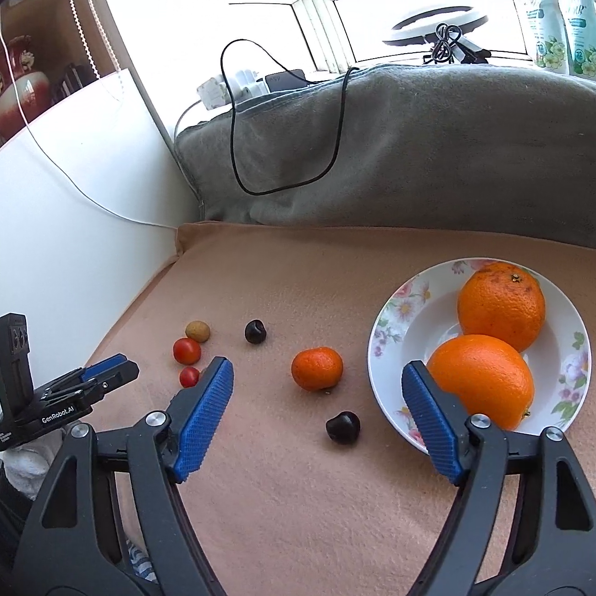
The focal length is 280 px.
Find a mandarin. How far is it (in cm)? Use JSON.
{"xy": [317, 375], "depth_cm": 20.9}
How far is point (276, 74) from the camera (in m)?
0.315
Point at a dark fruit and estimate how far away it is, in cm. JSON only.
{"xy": [343, 427], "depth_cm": 18.3}
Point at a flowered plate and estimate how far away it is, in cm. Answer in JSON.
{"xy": [382, 330], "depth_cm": 21.9}
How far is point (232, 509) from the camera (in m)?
0.166
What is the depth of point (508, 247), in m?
0.248
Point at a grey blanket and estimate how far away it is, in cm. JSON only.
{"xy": [451, 161], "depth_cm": 22.2}
